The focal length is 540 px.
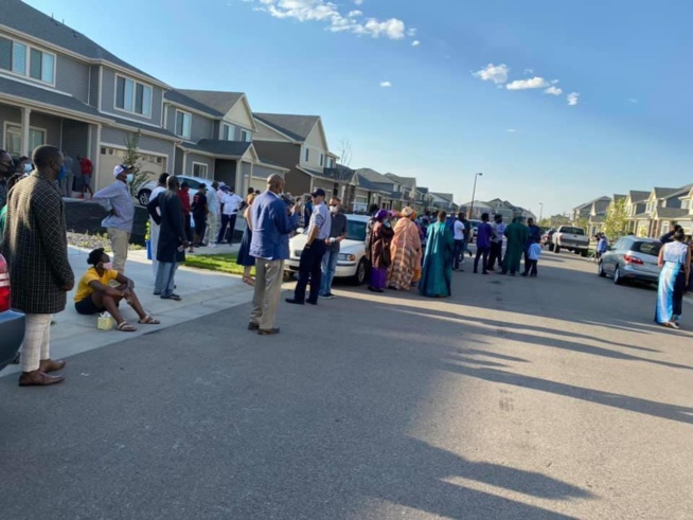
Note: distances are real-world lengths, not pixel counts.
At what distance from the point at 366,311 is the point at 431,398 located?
13.5 feet

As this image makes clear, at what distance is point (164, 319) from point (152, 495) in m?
4.48

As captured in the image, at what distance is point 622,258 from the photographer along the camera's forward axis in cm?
1773

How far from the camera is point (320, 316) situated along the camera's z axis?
332 inches

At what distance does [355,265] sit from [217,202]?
5.46 m

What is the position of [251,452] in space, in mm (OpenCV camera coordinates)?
(-650, 1322, 3719)

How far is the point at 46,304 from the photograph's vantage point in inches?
175

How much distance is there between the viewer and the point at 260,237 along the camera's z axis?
6887mm

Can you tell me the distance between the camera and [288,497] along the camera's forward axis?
3.19m

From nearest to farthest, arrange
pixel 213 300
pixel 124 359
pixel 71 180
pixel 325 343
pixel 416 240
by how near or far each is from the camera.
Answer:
pixel 124 359 → pixel 325 343 → pixel 213 300 → pixel 416 240 → pixel 71 180

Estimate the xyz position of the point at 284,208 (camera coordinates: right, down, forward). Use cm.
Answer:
(-79, -66, 693)

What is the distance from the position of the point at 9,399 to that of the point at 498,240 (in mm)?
15295

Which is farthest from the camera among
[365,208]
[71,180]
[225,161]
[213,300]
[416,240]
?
[365,208]

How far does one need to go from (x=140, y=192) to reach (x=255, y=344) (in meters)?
16.7

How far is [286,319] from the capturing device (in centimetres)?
802

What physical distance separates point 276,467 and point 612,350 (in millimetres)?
6230

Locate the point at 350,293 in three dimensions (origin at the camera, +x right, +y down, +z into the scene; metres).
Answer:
(0.08, 0.69, 10.98)

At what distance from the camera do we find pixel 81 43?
23484mm

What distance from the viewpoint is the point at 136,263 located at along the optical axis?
1129 cm

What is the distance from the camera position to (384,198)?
2753 inches

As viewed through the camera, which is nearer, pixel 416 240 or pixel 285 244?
pixel 285 244

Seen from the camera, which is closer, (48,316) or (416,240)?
(48,316)

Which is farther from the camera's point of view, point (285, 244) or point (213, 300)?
point (213, 300)
